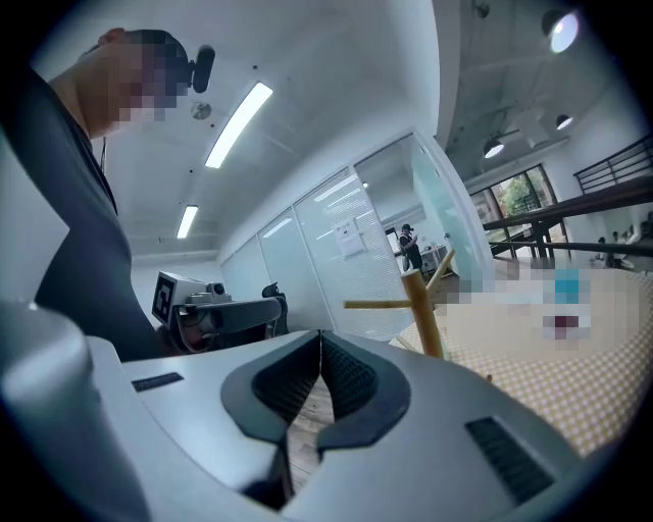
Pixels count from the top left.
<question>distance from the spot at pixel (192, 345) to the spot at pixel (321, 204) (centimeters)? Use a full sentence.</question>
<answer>distance from the spot at pixel (192, 345) to the spot at pixel (321, 204) is roughly 228.1 cm</answer>
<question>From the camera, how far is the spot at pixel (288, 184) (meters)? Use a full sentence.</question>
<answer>The distance between the lens and the spot at pixel (288, 184) is 2.578 m.</answer>
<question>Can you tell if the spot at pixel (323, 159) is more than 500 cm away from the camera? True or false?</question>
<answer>false</answer>
